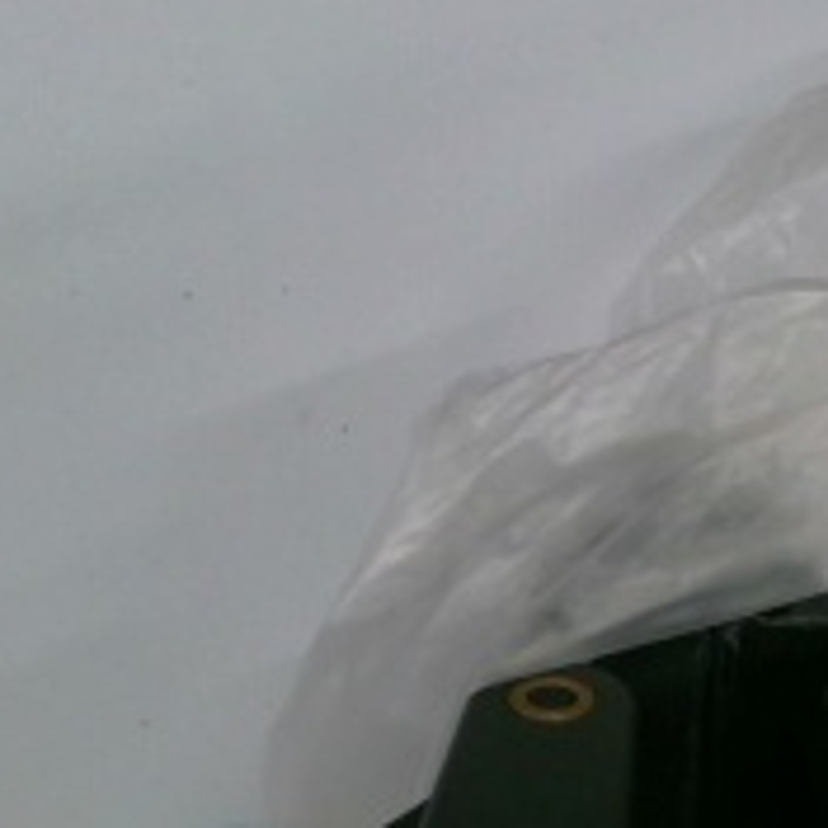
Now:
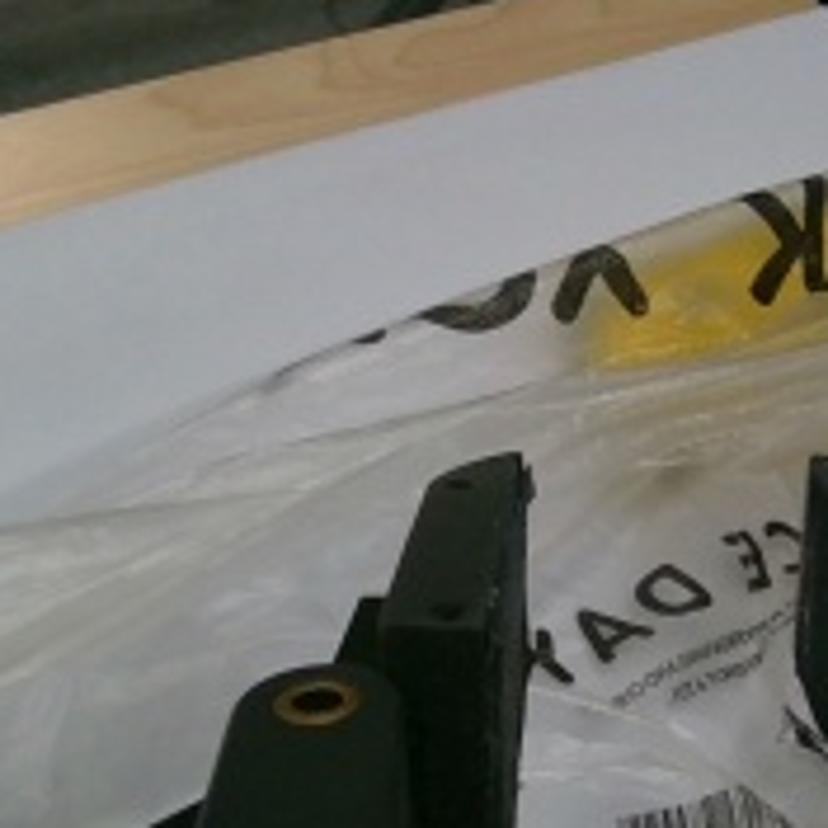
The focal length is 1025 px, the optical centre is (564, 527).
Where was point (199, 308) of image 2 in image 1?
out of view
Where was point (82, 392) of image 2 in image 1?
[635, 13]
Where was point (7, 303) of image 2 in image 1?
out of view
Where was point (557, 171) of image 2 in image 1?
out of view
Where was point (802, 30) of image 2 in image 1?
out of view
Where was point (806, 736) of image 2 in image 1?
out of view
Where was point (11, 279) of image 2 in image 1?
out of view
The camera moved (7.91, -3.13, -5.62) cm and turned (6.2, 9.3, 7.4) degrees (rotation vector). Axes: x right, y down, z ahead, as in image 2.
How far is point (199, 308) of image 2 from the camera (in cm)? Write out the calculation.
In image 1: out of view, so can't triangulate
Estimated depth: about 23.7 cm
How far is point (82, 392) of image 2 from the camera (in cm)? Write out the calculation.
In image 1: (635, 13)
Lens distortion: small
Corrected for the turn = (635, 13) rotated by (-6.2, -9.3, -7.4) degrees = (412, 148)
Disparity in x = 412 - 82 = 330 px
Pixels from centre = 412 - 564 = -152 px
Depth = (focal length * move right - pixels from centre * move ahead) / disparity = (1025 * 7.91 - (-152) * (-5.62)) / 330 = (8107.75 - 854.24) / 330 = 7253.51 / 330 = 22.0 cm
